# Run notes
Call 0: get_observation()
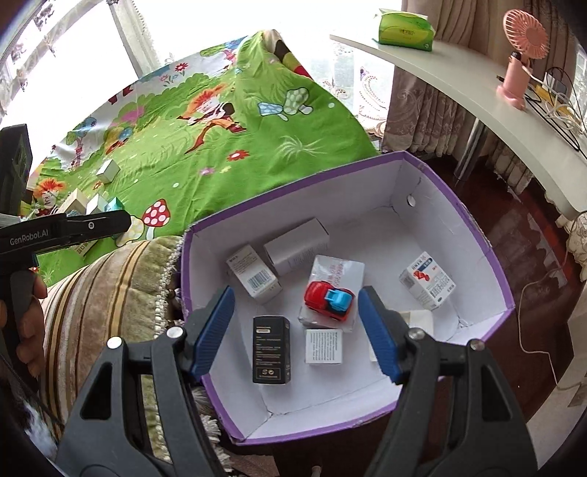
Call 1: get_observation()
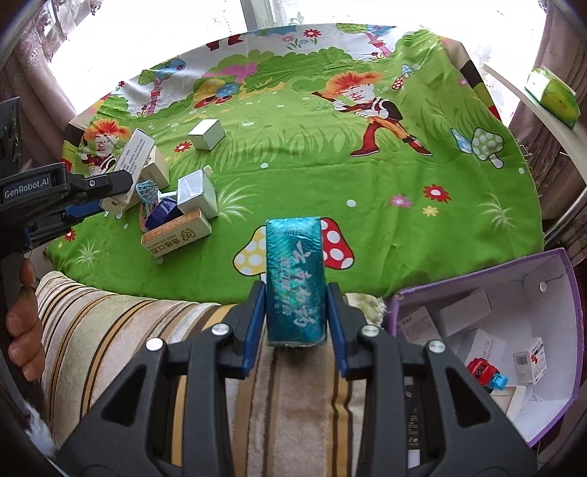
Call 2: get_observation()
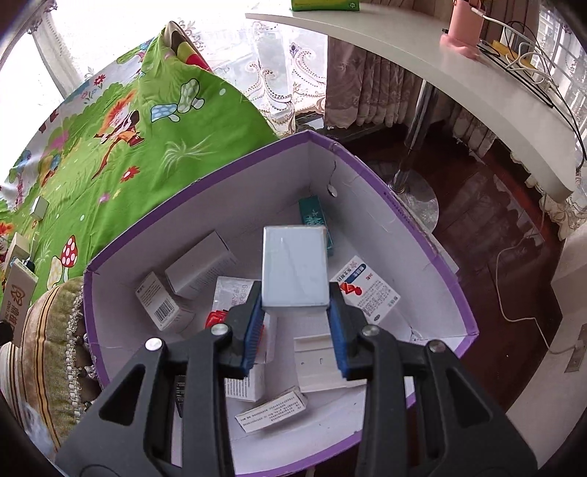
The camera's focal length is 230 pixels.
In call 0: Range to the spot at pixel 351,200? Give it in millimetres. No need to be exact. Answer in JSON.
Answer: {"result_mm": 314}
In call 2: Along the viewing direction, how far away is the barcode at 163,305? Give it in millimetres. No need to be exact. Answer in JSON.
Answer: {"result_mm": 215}
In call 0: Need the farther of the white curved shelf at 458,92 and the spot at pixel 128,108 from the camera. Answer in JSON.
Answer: {"result": "spot at pixel 128,108"}
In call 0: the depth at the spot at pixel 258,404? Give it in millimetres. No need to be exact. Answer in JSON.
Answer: {"result_mm": 207}
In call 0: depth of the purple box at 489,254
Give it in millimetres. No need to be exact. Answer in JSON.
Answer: {"result_mm": 175}
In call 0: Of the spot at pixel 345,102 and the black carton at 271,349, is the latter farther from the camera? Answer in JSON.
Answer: {"result": false}
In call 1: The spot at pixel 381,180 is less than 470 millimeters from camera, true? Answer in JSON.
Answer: {"result": true}
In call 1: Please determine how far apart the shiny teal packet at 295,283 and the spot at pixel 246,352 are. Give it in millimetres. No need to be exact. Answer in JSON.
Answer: {"result_mm": 47}
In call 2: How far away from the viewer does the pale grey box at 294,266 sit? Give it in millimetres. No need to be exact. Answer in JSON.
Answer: {"result_mm": 109}
